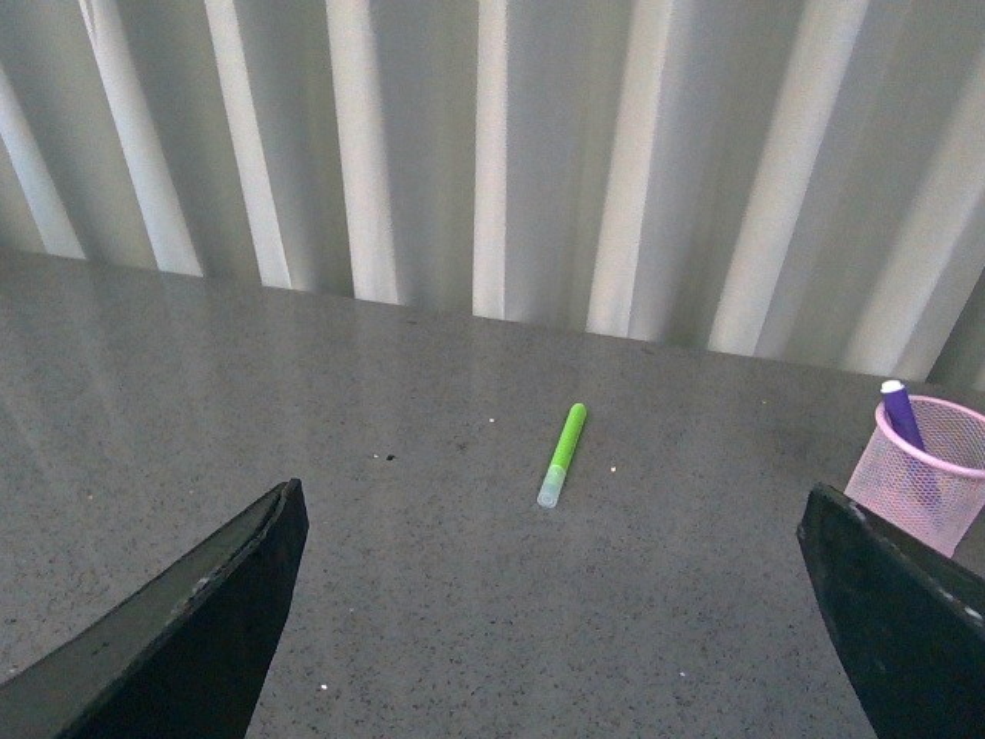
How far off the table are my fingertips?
0.266 m
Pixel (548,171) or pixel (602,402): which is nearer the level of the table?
pixel (602,402)
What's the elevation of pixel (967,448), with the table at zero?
0.067 m
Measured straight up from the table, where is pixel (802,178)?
0.203 m
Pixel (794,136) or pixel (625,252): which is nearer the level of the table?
pixel (625,252)
